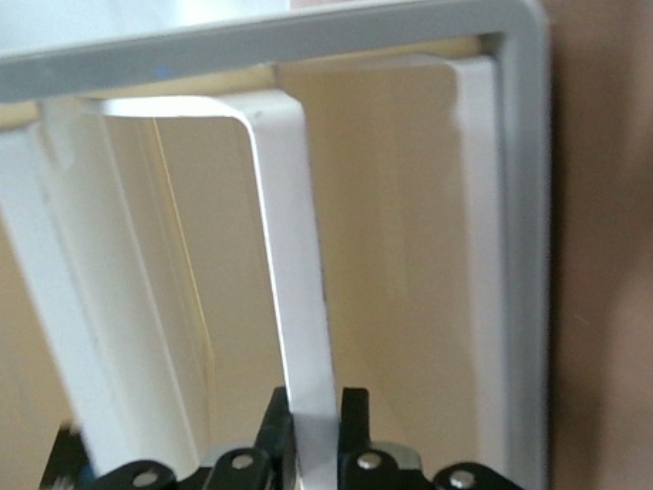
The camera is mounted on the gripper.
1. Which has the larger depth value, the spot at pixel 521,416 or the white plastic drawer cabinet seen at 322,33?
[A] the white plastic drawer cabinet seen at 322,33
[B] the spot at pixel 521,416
[B] the spot at pixel 521,416
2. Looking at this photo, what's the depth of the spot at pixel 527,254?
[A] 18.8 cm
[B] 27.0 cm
[A] 18.8 cm
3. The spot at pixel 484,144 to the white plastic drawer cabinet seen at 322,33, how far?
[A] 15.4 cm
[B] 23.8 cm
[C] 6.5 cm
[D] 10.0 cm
[C] 6.5 cm
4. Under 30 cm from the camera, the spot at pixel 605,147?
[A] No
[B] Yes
[B] Yes
